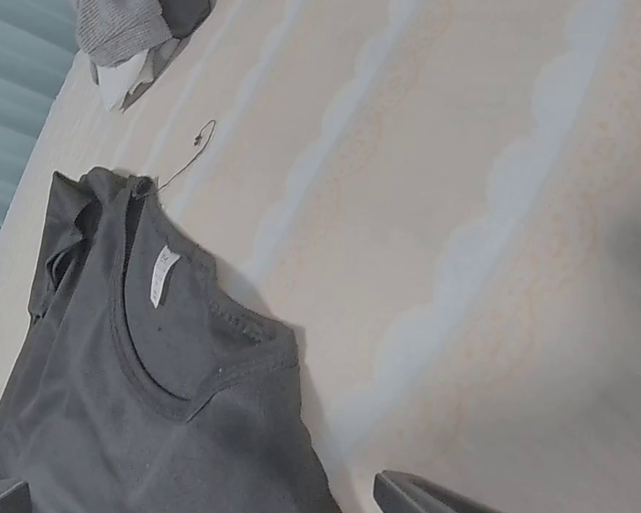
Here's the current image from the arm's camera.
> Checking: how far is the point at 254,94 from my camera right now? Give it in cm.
18.8
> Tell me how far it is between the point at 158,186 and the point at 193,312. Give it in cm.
10.2
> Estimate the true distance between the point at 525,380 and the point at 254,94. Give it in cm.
17.1
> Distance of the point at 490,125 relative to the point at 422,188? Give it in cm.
2.7
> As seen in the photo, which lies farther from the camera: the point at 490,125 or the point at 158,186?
point at 158,186
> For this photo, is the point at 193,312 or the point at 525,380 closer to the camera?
point at 525,380
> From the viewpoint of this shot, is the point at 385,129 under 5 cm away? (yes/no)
no
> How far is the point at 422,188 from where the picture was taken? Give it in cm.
11.7
